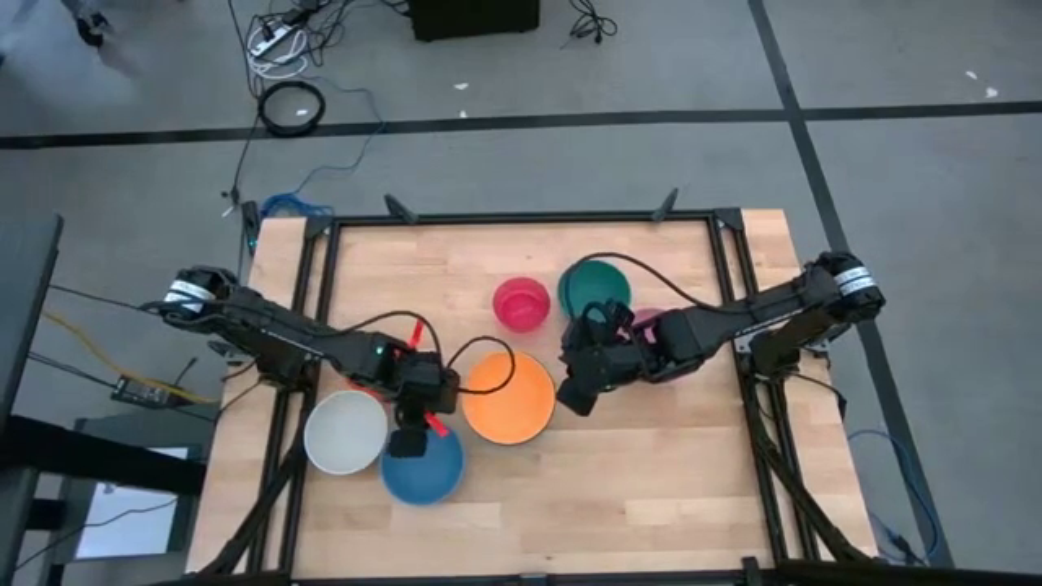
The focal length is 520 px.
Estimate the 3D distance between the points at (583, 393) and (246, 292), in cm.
48.3
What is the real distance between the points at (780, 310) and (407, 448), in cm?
58.4
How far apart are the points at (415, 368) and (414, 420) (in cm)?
15.0
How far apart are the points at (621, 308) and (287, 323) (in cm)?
48.3
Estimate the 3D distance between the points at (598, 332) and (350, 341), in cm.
35.3
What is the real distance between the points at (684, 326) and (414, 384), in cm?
39.5
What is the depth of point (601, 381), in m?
0.65
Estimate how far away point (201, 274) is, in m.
0.70
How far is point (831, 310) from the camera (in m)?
0.66
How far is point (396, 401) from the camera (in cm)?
82.6
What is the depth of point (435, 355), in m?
0.93
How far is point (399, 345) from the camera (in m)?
0.78
